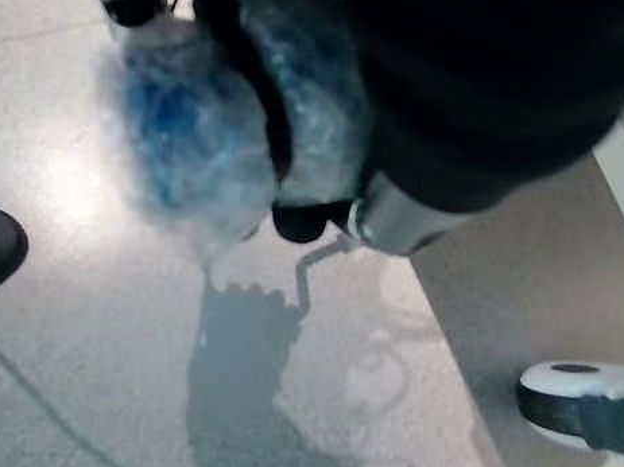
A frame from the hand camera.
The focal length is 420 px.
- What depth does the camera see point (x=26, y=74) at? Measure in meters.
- Estimated at 0.401 meters.
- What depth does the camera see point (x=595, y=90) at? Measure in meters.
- Estimated at 0.064 meters.
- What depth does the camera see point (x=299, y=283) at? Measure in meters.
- Estimated at 0.428 meters.
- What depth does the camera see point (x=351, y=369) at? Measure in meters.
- Estimated at 0.424 meters.
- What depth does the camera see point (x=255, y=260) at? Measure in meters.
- Estimated at 0.419 meters.
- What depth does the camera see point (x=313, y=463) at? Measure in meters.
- Estimated at 0.393 meters.
